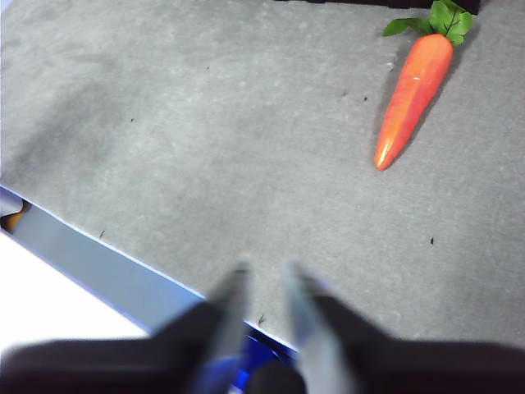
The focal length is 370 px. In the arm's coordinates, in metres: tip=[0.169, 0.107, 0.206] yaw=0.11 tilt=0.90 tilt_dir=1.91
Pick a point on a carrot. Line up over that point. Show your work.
Carrot: pixel (427, 63)
Where the gripper would land: (334, 341)
Error right in the picture ≈ 0.109 m
Error up in the picture ≈ 0.234 m
Picture right, in the arm's axes = (cos(yaw), sin(yaw)) = (cos(0.11), sin(0.11)) = (0.994, 0.110)
Picture up, in the arm's axes = (-sin(yaw), cos(yaw)) = (-0.110, 0.994)
Move = error right * picture right + error up * picture up = 0.109 * (0.994, 0.110) + 0.234 * (-0.110, 0.994) = (0.083, 0.245) m
Goal = tip + move = (0.169, 0.107) + (0.083, 0.245) = (0.252, 0.352) m
Distance to move = sqrt(0.083^2 + 0.245^2) = 0.259 m
Lined up before moving (within 0.02 m)? 0.259 >= 0.02, so no
